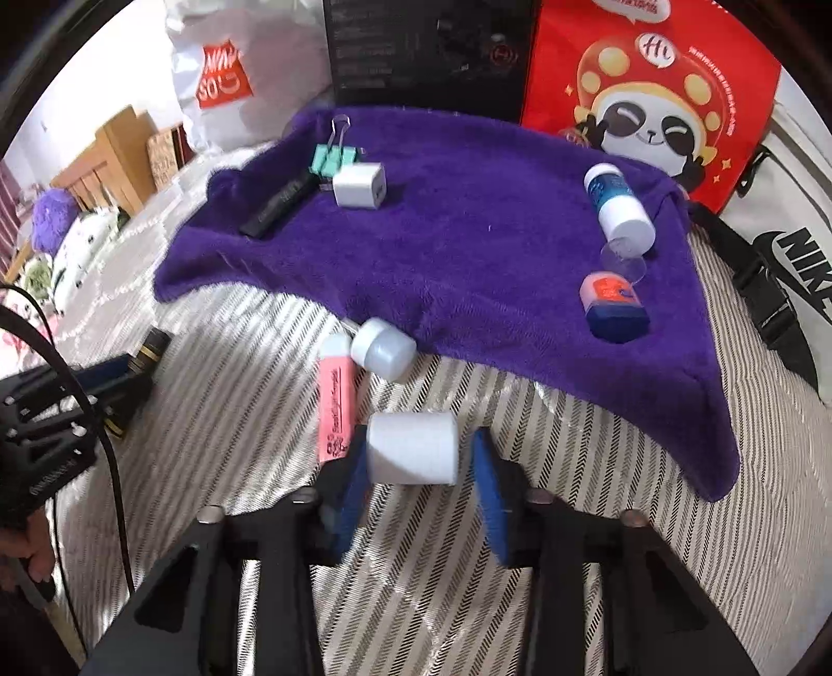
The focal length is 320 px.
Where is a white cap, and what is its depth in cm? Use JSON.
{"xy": [412, 454], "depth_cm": 10.3}
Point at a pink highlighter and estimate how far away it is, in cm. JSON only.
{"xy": [336, 398], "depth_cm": 13.0}
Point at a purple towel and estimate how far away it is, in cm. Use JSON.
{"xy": [468, 234], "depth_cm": 18.8}
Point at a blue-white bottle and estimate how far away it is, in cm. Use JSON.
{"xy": [616, 206], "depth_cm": 16.4}
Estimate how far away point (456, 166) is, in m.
0.230
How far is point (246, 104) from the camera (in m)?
0.227
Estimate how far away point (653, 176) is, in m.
0.185
